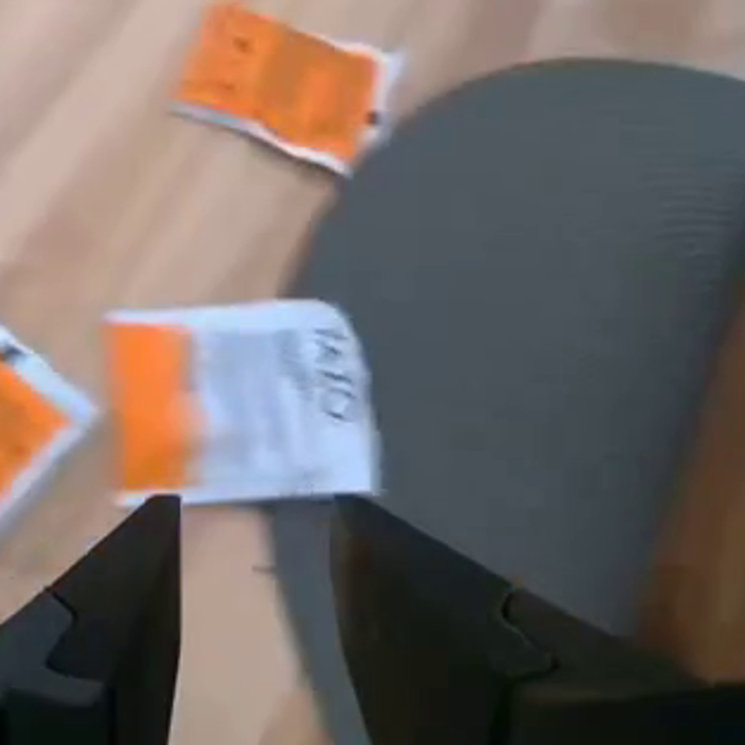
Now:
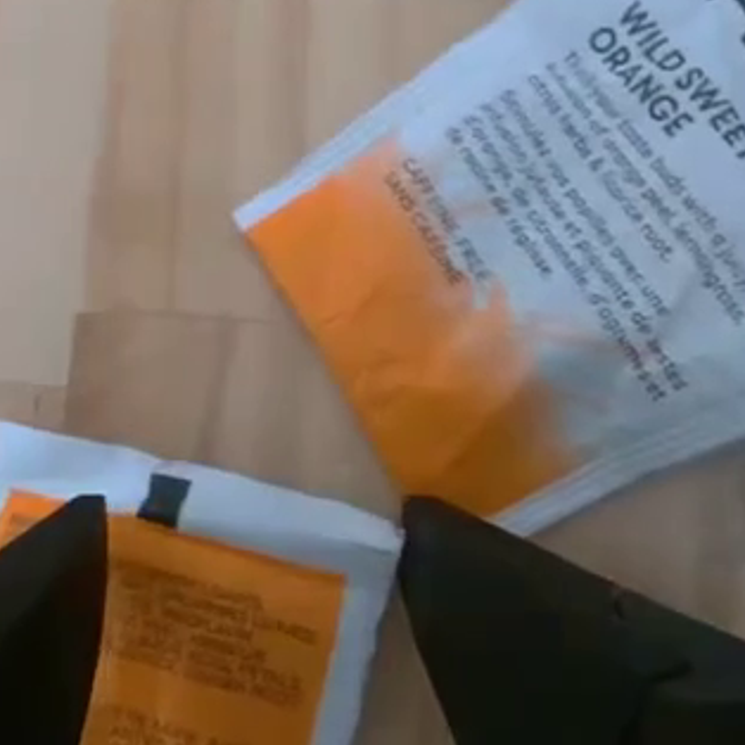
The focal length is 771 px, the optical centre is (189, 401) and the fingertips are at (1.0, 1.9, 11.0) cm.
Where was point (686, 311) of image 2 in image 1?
[262, 439]
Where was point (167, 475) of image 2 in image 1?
[15, 347]
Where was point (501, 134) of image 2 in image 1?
[229, 346]
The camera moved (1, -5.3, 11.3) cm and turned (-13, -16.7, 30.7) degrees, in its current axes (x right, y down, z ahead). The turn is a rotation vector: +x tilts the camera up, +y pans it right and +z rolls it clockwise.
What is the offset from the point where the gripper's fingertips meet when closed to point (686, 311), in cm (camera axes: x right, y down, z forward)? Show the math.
Match in image 1: (262, 439)
Lens distortion: small
Without the rotation = (262, 439) rotated by (13, 16.7, -30.7) degrees = (457, 156)
Shift in x = 457 − 686 = -229 px
Pixels from centre = 457 − 189 = 268 px
Depth = (focal length × move right − pixels from centre × move ahead) / shift = (771 × 1 − 268 × 11.3) / (-229) = (771 − 3028.4) / (-229) = -2257.4 / (-229) = 9.9 cm
Right of the camera = (x − centre x) × depth / focal length = (686 − 189) × 9.9 / 771 = 6.4 cm
Down from the camera = (y − centre y) × depth / focal length = (311 − 401) × 9.9 / 771 = -1.2 cm
Offset = (right, down, depth) − fingertips = (6.4, -1.2, 9.9) − (1.0, 1.9, 11.0) = (5.4, -3.1, -1.1) cm
Between the fingers? no
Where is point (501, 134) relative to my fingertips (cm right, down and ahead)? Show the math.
Match in image 1: (229, 346)
Lens distortion: small
Without the rotation = (229, 346) rotated by (13, 16.7, -30.7) degrees = (374, 86)
Shift in x = 374 − 501 = -127 px
Pixels from centre = 374 − 189 = 185 px
Depth = (focal length × move right − pixels from centre × move ahead) / shift = (771 × 1 − 185 × 11.3) / (-127) = (771 − 2090.5) / (-127) = -1319.5 / (-127) = 10.4 cm
Right of the camera = (x − centre x) × depth / focal length = (501 − 189) × 10.4 / 771 = 4.2 cm
Down from the camera = (y − centre y) × depth / focal length = (134 − 401) × 10.4 / 771 = -3.6 cm
Offset = (right, down, depth) − fingertips = (4.2, -3.6, 10.4) − (1.0, 1.9, 11.0) = (3.2, -5.5, -0.6) cm
Between the fingers? no
